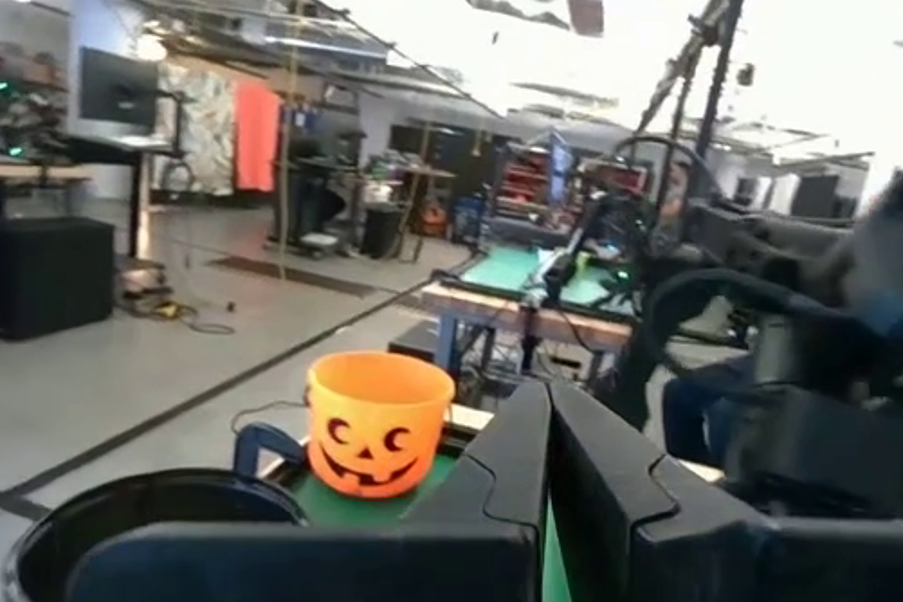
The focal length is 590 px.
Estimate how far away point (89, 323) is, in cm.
329.4
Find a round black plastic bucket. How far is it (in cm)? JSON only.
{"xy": [175, 494], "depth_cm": 44.9}
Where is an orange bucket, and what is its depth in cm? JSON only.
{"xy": [375, 431], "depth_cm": 64.7}
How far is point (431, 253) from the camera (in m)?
5.910
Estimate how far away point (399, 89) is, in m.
5.514
